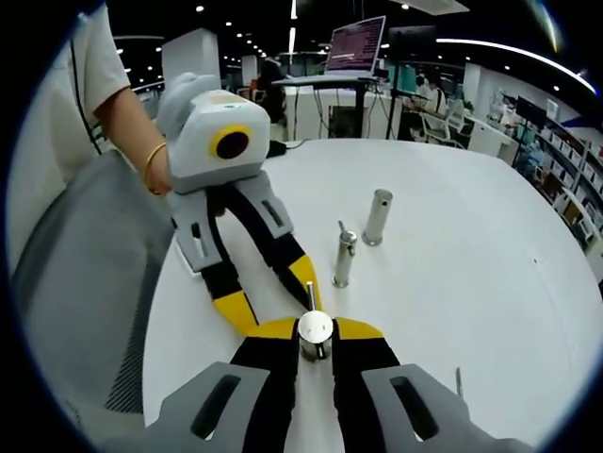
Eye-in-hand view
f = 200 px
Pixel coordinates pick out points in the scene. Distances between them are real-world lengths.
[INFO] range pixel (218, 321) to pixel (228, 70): 570.0 centimeters
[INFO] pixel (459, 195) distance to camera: 31.4 centimeters
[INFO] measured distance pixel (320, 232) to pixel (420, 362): 18.4 centimeters
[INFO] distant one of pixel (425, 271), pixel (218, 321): pixel (425, 271)
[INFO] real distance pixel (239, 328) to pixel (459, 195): 41.7 centimeters
